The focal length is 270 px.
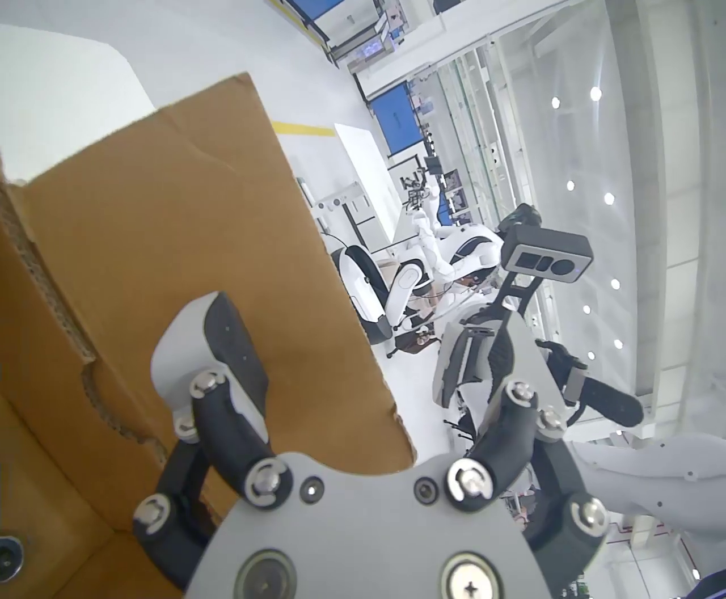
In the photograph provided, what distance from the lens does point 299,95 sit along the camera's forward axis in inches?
102.79

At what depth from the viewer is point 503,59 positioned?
4594 mm

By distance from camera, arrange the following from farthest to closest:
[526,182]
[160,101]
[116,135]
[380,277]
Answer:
1. [526,182]
2. [380,277]
3. [160,101]
4. [116,135]

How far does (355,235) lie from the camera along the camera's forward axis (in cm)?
290.0

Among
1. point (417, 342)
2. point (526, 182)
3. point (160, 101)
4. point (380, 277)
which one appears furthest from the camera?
point (526, 182)

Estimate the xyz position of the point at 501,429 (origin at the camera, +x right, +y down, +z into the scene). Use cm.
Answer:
(3.5, 3.5, 7.1)

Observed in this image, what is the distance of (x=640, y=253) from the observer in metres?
4.46

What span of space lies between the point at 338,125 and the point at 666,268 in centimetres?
560.2

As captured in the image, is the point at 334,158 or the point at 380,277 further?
the point at 334,158

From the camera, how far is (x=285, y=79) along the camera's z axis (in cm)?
240.2

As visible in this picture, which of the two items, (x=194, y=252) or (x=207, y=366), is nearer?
(x=207, y=366)

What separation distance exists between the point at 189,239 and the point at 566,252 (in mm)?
260

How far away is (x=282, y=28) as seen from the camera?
2.68 m

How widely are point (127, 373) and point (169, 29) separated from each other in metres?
2.07

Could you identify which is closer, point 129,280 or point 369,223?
point 129,280

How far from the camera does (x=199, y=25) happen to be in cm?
150.5

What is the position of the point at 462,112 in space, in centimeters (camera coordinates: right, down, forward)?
(185.6, -378.4, 534.4)

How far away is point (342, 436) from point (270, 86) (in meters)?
2.78

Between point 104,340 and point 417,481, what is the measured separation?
149 millimetres

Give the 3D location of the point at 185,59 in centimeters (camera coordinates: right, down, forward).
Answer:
(-98.7, -128.1, 133.6)

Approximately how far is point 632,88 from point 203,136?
6.03 meters

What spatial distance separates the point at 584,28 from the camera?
3.63 meters

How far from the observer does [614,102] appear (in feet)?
12.44
